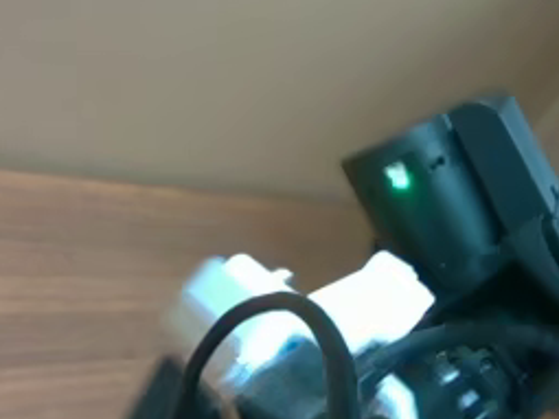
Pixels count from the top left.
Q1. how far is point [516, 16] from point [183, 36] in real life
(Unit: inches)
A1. 17.7 in

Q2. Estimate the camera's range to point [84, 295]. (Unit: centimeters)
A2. 63.9 cm

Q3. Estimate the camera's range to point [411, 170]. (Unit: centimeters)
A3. 24.0 cm

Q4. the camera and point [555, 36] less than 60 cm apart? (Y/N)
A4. N

